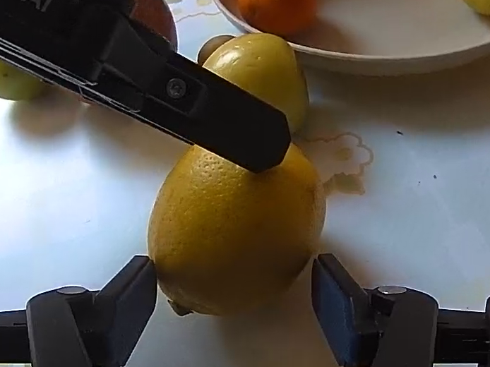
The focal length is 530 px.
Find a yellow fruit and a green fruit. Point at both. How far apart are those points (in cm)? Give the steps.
Yellow fruit: pixel (231, 233), depth: about 13.5 cm
Green fruit: pixel (259, 65), depth: about 20.4 cm
Gap in the image plane: about 5.5 cm
Depth gap = 20.4 - 13.5 = 6.9 cm
Distance = sqrt(gap in the image plane^2 + depth gap^2) = sqrt(5.5^2 + 6.9^2) = 8.8 cm
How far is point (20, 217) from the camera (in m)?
0.23
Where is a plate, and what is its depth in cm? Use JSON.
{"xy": [392, 10], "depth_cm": 27.1}
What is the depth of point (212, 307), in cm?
14.2
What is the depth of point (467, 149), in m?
0.21
